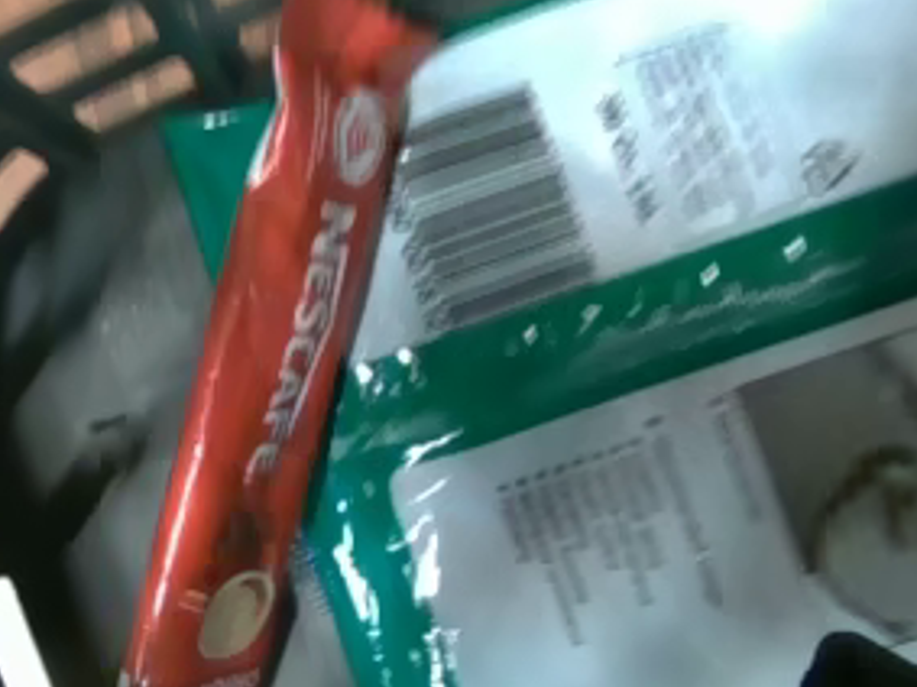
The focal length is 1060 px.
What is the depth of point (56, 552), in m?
0.200
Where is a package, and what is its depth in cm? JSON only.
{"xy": [850, 348], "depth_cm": 18.3}
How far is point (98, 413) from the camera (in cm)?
20.5
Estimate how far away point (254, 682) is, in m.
0.191
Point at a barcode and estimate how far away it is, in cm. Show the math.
Position in the image: (484, 209)
Opposite edges: (451, 115), (514, 306)
Size in the image = sqrt((514 - 451)**2 + (306 - 115)**2) = 201 px
Physical size ~ 3.7 cm
Depth = focal length * physical size / size in the image = 1060 * 3.7 / 201 = 19.5 cm
